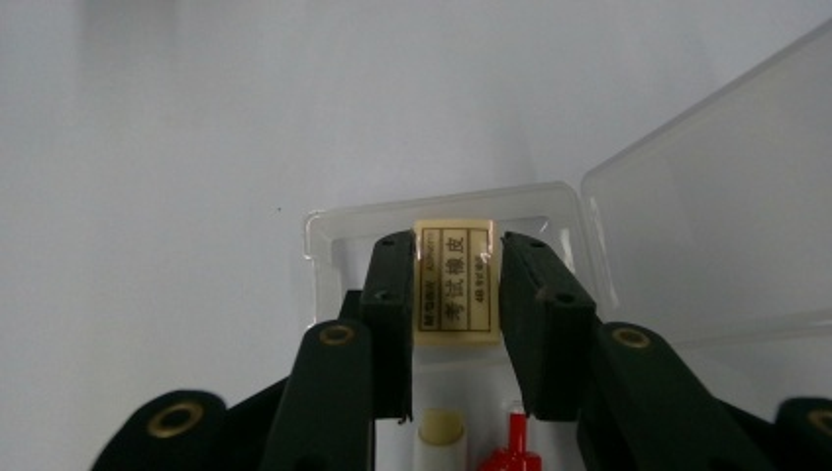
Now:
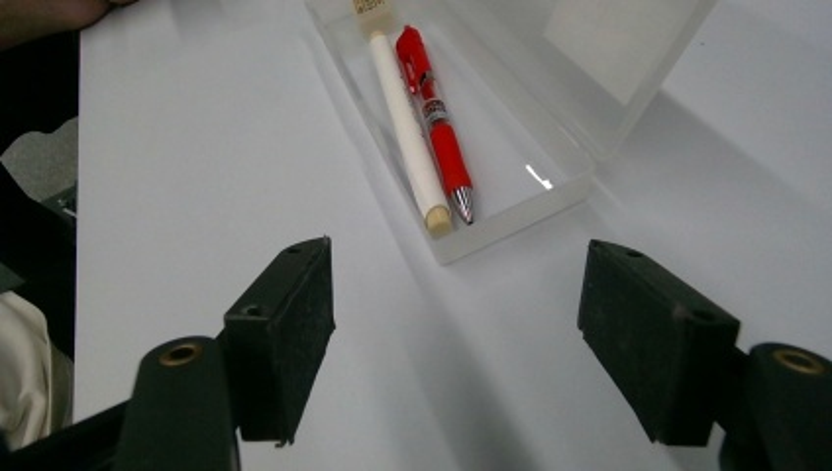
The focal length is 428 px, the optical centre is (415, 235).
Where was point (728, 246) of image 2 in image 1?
out of view
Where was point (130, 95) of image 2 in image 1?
out of view
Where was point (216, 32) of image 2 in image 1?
[137, 113]
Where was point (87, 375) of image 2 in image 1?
out of view
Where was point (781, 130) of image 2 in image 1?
out of view
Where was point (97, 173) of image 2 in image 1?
out of view
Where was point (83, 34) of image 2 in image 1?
out of view
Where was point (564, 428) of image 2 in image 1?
out of view
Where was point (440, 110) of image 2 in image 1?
out of view
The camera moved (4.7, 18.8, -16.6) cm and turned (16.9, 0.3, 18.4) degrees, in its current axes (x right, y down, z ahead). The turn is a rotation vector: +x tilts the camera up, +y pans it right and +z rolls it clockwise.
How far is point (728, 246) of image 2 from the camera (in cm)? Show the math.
Match in image 1: out of view, so can't triangulate
Estimated depth ≈ 15.5 cm
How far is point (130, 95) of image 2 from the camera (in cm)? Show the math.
Match in image 1: out of view, so can't triangulate
Estimated depth ≈ 29.8 cm
